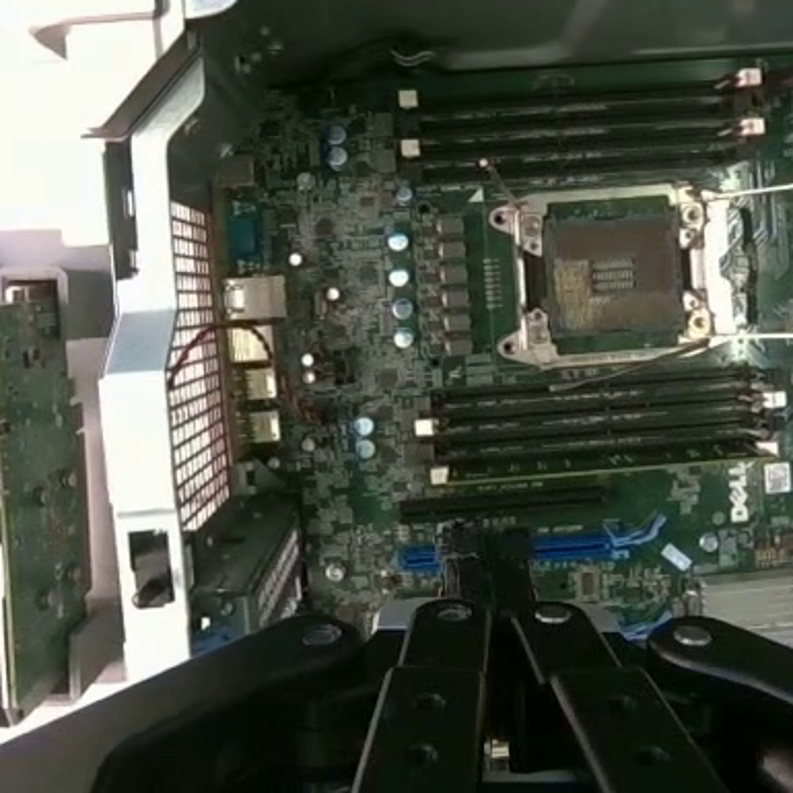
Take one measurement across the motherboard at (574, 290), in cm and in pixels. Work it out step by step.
Physical size ≈ 23.2 cm
Edge pixels: (564, 68), (589, 603)
Size in the image = √((589 - 564)² + (603 - 68)²) = 536 px
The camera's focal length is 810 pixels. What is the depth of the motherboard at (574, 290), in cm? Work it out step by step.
Distance from the camera = focal length · physical size / size in the image = 810 · 23.2 / 536 = 35.1 cm
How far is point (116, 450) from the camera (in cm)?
20.1
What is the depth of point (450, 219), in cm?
34.6
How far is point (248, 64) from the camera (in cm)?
26.9
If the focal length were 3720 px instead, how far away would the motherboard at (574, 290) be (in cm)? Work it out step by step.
Distance from the camera = focal length · physical size / size in the image = 3720 · 23.2 / 536 = 161.0 cm
